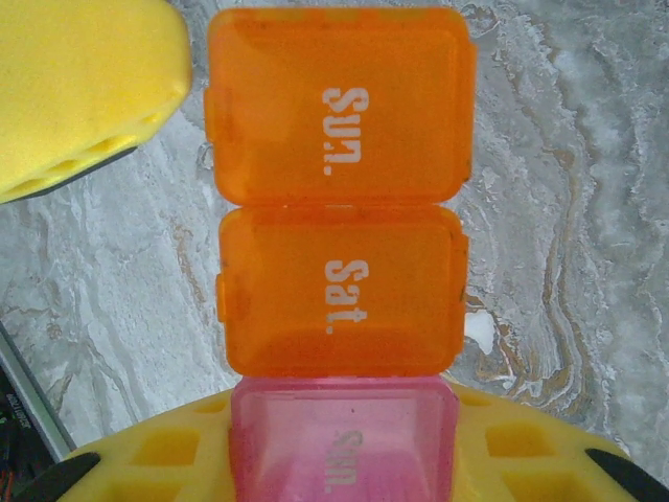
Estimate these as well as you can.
Question: How far off is the containers seen at (341, 282) from whoever took this picture? A rough figure will do. Tell me briefly.
Answer: The depth of the containers seen at (341, 282) is 7 cm.

Question: For the surface at (31, 460) and the surface at (356, 274), which is farther from the camera? Use a full sentence.
Answer: Of the surface at (31, 460) and the surface at (356, 274), the more distant from the viewpoint is the surface at (31, 460).

Question: Looking at this photo, what's the depth of the surface at (138, 435)? A rough figure will do. Use a full sentence.
Answer: Looking through the camera, the surface at (138, 435) is about 7 cm away.

